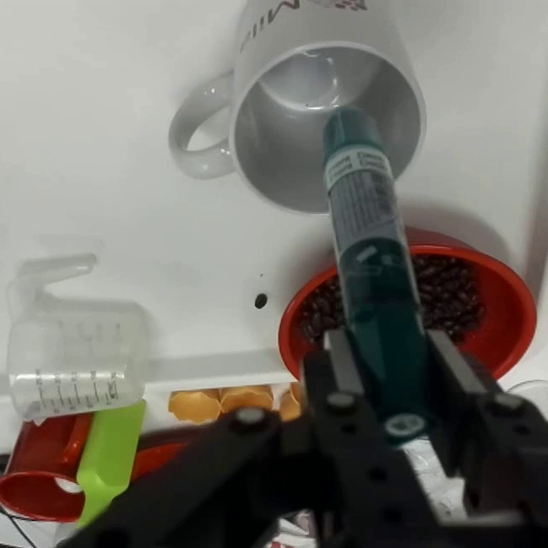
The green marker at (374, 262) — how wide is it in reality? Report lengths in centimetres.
2.0 cm
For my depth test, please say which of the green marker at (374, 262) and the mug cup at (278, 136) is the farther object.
the mug cup
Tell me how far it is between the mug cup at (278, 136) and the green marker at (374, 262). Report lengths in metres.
0.166 m
